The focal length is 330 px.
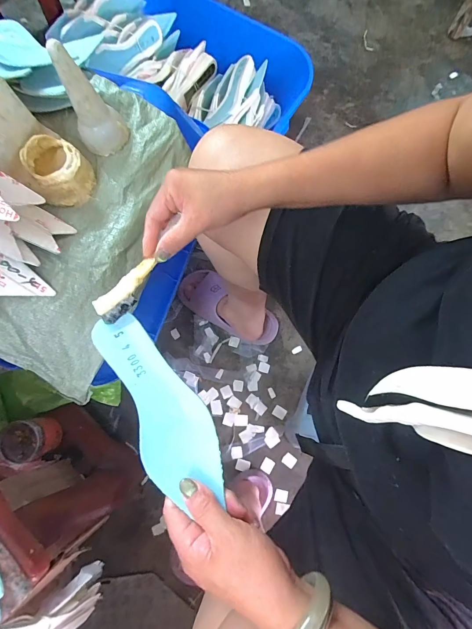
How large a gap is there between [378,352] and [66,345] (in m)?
0.415

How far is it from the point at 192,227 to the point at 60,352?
0.297 m

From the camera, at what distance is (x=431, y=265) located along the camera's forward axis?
306 millimetres

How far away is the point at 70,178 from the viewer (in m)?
0.453

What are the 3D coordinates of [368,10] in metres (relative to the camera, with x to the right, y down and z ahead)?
(0.439, -1.004, 1.079)

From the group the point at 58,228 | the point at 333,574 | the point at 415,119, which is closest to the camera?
the point at 415,119

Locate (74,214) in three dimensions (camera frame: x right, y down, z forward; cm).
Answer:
(-23.8, -14.7, 48.0)

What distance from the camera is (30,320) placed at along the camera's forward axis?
1.519 feet

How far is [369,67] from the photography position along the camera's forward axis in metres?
1.029

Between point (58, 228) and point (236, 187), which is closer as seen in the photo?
point (236, 187)

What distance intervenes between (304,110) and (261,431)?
937 millimetres

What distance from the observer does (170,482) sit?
0.293 meters

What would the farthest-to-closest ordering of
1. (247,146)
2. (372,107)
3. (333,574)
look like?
(372,107)
(247,146)
(333,574)

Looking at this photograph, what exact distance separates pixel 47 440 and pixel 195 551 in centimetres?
54.4

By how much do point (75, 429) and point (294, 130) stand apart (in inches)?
40.04

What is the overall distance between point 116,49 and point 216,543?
1002mm

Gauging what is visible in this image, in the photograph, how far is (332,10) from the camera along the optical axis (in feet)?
3.562

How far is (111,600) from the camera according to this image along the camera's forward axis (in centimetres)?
71.3

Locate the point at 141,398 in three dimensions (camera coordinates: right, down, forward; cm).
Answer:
(-9.5, 8.5, 32.9)

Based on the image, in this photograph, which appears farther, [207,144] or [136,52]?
[136,52]

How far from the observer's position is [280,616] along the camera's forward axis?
23.7 centimetres

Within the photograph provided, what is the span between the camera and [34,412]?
0.708 metres

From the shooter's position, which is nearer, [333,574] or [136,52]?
[333,574]
